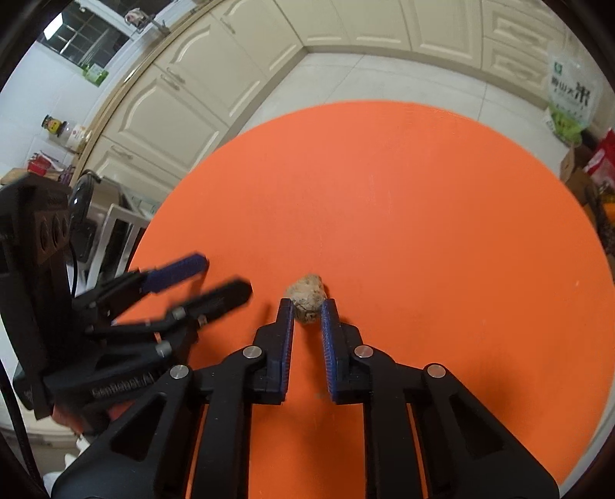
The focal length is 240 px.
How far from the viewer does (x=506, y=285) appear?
0.296ft

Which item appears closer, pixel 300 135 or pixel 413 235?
pixel 413 235

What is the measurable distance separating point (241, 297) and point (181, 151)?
1.368 metres

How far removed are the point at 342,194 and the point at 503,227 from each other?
101mm

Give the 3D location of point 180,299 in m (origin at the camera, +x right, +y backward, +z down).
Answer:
(-0.117, -0.196, 0.048)

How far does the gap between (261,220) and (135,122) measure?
4.096 feet

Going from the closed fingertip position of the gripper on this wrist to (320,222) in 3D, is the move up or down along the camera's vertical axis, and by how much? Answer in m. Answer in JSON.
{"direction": "up", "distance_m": 0.052}

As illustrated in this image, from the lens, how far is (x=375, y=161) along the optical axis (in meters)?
0.141

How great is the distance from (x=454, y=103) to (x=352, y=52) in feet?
2.660

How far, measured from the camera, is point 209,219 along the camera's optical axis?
198mm

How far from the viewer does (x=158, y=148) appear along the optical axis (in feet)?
3.413

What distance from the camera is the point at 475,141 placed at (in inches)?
4.40

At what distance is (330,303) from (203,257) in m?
0.121

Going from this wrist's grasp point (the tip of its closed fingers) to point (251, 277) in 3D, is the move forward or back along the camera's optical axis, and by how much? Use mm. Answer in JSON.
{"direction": "forward", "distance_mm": 33}

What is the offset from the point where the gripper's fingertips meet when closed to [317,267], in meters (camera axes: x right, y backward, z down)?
(0.006, -0.013, -0.025)

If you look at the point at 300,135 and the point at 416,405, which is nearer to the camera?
the point at 416,405

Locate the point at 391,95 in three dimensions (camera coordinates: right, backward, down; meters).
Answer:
(0.448, -0.984, -0.795)

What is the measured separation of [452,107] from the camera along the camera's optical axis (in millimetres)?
825

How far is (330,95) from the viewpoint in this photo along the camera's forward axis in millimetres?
1163

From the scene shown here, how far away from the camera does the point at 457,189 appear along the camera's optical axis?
11.3cm

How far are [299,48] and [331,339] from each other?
194.2cm

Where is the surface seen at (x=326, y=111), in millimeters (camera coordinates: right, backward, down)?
(17, -169, -110)

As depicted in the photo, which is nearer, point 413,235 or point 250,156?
point 413,235

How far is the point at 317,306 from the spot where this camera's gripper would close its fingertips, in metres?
0.011

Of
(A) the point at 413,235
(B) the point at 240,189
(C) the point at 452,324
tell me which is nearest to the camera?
(C) the point at 452,324

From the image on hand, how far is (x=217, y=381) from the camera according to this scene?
6.3 centimetres

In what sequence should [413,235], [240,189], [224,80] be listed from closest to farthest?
[413,235], [240,189], [224,80]
